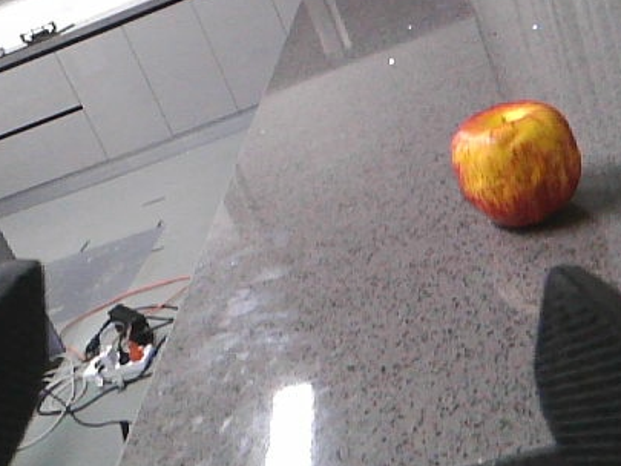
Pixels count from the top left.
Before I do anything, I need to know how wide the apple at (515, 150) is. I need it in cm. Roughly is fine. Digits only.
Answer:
7
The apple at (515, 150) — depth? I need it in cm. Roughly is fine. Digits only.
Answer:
42
